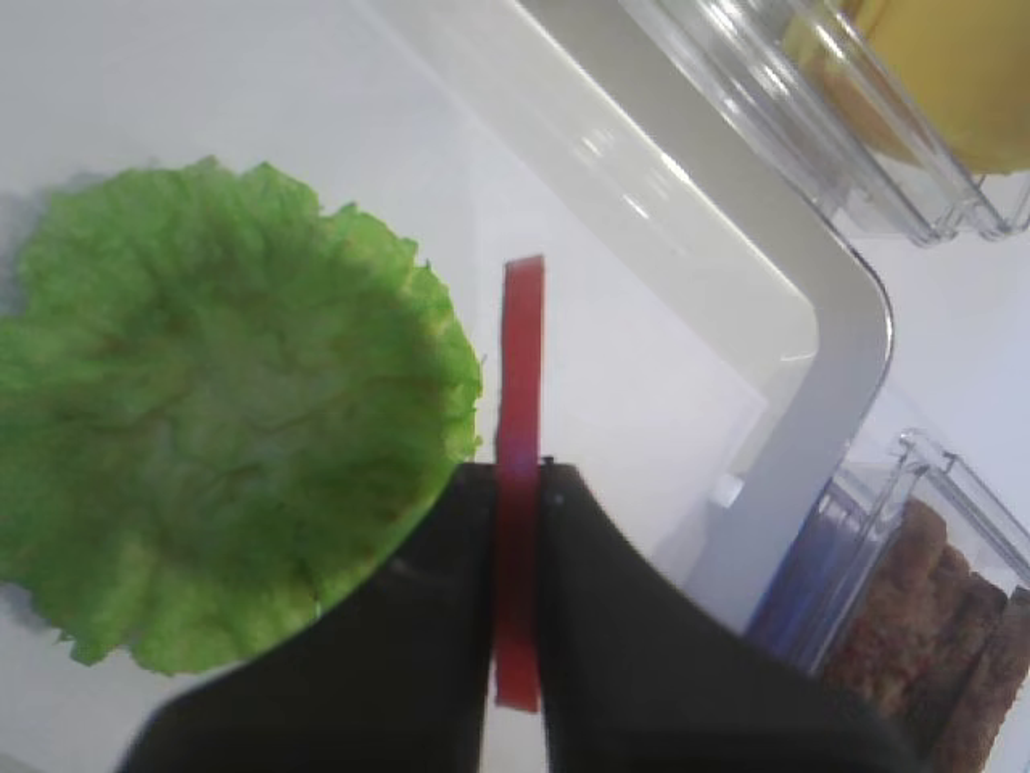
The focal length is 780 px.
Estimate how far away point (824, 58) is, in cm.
21.7
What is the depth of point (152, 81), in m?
0.193
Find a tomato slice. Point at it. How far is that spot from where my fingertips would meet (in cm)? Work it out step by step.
Where the fingertips would meet: pixel (516, 523), depth ≈ 12.2 cm
Tomato slice: pixel (520, 405), depth ≈ 11.5 cm
Forward = object depth - fingertip depth = 11.5 - 12.2 = -0.7 cm
Right of the fingertips ≈ 0.1 cm
Down from the fingertips ≈ -1.9 cm
Straight-line distance = √(forward² + right² + down²) = √((-0.7)² + 0.1² + (-1.9)²) = 2.0 cm
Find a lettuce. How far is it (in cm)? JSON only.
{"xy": [226, 417], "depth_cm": 18.6}
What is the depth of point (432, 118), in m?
0.225
